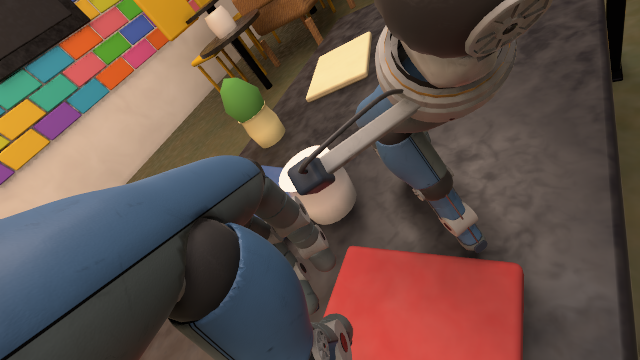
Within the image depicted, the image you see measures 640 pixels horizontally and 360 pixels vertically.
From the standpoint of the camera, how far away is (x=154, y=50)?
338.7 cm

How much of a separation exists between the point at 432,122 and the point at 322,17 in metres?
3.61

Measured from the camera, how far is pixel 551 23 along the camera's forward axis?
571 millimetres

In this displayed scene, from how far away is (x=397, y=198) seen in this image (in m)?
0.49

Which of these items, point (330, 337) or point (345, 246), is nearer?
point (330, 337)

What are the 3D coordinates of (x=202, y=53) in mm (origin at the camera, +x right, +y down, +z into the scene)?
(-940, -1012, 2405)

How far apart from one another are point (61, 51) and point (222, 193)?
3727mm

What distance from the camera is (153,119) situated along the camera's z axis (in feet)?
11.14

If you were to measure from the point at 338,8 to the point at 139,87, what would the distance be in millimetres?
2338

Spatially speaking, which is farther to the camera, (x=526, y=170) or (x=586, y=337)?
(x=526, y=170)

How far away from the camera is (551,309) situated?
29.7 centimetres

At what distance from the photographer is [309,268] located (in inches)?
19.41

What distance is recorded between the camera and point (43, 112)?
2.68 meters

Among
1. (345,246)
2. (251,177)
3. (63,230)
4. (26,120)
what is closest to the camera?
(63,230)

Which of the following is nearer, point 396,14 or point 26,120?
point 396,14

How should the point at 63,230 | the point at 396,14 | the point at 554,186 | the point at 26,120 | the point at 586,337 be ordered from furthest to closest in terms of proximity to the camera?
the point at 26,120
the point at 554,186
the point at 586,337
the point at 396,14
the point at 63,230

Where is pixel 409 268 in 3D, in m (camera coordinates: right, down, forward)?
(0.112, 0.111, 0.375)

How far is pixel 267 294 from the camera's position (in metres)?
0.12

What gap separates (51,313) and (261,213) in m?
0.16

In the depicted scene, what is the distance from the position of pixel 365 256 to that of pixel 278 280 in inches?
12.45

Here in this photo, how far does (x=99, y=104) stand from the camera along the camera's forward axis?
301.3 centimetres

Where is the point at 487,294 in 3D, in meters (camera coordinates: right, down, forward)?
(0.174, 0.119, 0.312)

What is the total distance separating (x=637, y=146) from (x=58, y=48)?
395.5 cm
